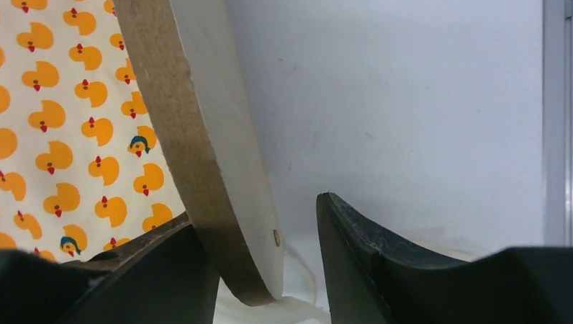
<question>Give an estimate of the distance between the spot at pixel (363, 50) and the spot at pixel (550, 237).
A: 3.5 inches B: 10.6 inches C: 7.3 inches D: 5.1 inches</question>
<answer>B</answer>
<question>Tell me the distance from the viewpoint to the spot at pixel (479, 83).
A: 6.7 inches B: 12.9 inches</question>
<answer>B</answer>
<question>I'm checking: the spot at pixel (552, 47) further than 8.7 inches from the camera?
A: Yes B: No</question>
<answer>A</answer>
